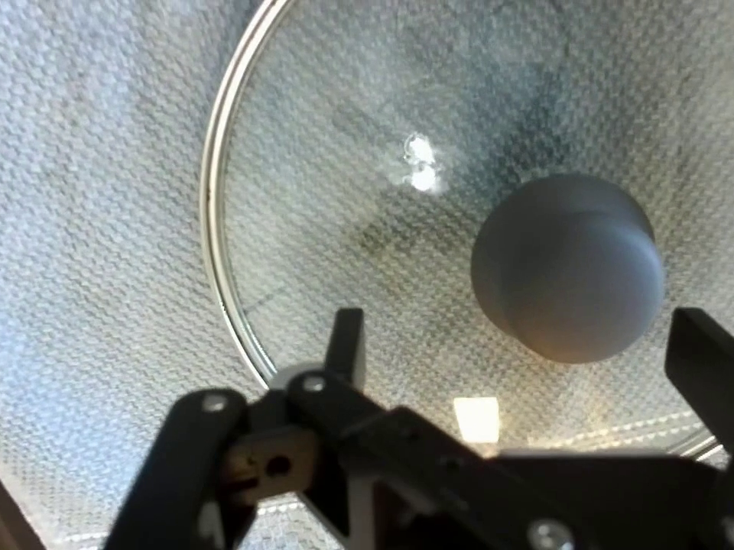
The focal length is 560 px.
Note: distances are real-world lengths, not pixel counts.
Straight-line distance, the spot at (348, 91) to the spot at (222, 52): 0.045m.
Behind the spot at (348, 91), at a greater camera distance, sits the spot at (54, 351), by 0.046m.
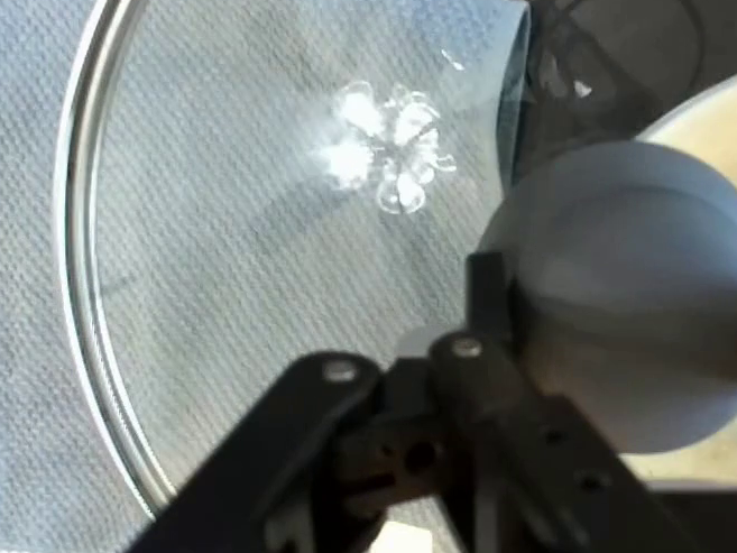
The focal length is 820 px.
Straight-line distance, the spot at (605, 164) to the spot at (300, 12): 0.216m.
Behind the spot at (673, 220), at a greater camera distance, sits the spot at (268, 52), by 0.201m.
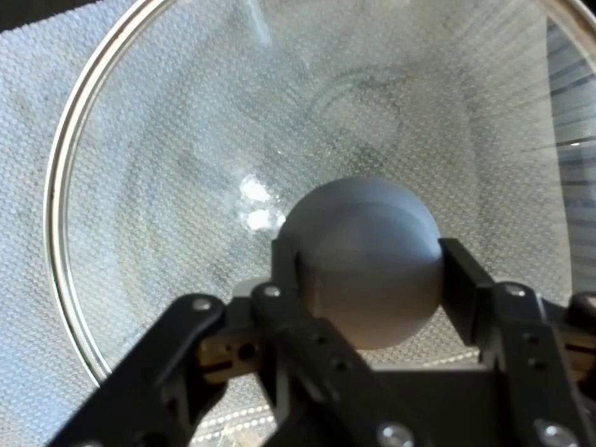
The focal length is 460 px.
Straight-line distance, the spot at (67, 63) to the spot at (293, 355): 0.263m.
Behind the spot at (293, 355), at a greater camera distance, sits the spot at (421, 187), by 0.186m.
